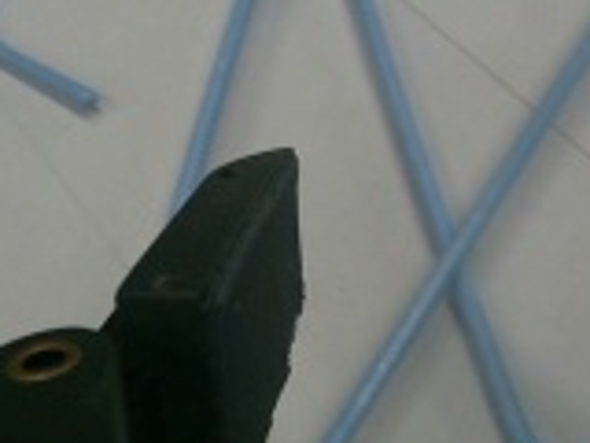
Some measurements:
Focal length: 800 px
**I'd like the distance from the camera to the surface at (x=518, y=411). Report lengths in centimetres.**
14.8

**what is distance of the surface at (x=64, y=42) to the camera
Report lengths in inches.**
8.4

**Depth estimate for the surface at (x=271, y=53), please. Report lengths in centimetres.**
20.0

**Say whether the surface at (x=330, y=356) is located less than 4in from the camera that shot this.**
Nope

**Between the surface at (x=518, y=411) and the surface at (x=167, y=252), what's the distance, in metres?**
0.093

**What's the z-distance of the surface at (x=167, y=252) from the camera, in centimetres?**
7.9

